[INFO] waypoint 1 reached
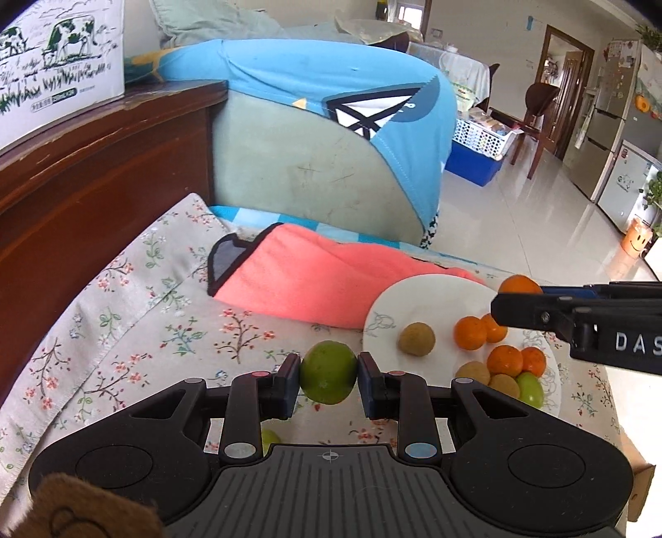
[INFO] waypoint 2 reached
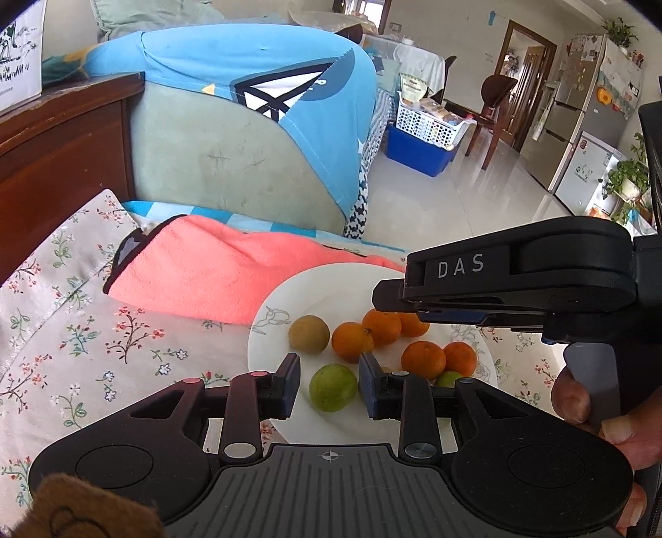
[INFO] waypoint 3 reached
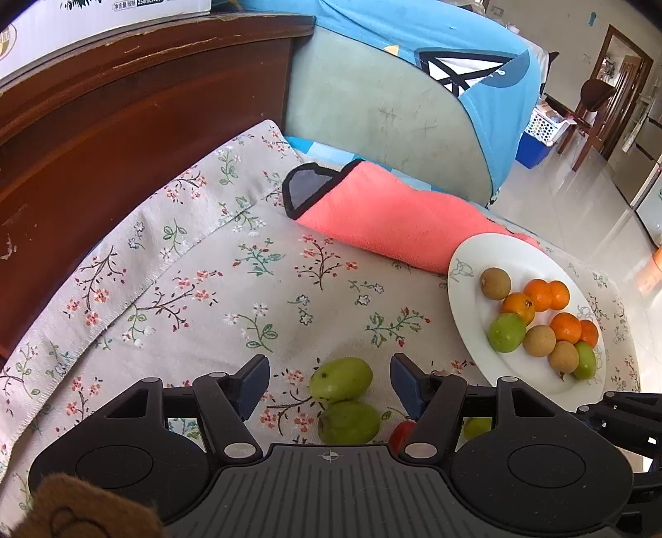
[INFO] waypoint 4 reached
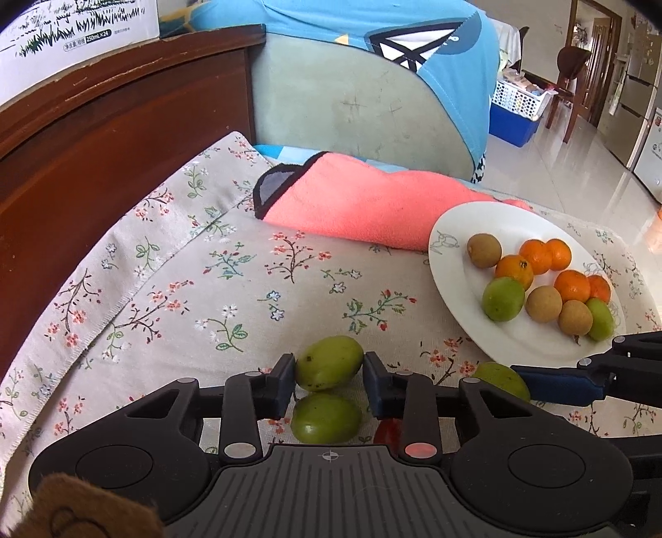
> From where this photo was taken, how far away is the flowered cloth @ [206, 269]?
I'd say 9.1 inches.
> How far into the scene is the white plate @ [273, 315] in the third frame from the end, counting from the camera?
Its depth is about 9.4 inches.
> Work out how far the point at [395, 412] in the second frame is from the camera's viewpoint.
Its depth is about 3.8 inches.
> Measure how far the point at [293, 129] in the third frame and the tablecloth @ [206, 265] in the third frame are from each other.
Somewhere around 11.4 inches.
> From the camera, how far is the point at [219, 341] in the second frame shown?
Its depth is about 9.1 inches.
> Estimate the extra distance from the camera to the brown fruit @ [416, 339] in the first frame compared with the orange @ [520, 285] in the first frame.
It's 3.5 inches deeper.
